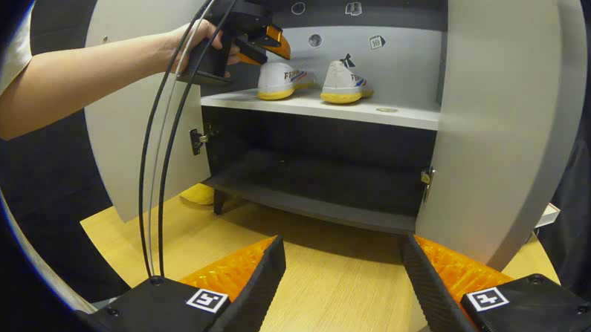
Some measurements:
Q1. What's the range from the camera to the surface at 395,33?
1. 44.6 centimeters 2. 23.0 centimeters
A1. 1

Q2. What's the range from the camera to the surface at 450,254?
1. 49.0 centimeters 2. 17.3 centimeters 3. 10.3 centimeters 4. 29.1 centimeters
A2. 3

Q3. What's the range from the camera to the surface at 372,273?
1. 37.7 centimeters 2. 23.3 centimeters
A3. 1

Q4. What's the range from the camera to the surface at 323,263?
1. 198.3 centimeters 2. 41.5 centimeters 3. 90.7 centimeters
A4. 2

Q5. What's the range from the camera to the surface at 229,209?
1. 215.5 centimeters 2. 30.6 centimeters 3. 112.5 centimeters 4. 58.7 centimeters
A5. 4

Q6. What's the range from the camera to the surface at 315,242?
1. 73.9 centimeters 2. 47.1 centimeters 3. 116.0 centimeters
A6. 2

